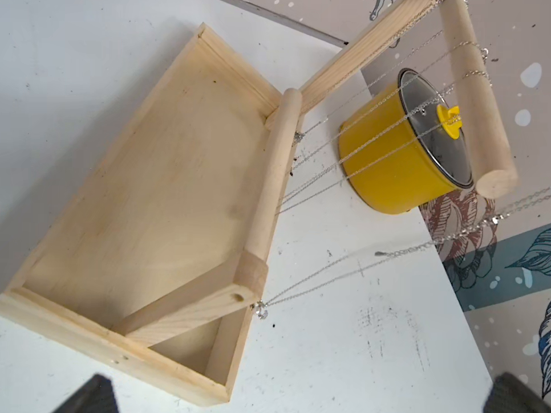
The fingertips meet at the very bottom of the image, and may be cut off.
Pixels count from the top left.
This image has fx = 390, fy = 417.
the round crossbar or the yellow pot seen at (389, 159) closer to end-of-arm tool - the round crossbar
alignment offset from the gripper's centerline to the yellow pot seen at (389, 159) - right by 11.5 cm, down by 11.7 cm
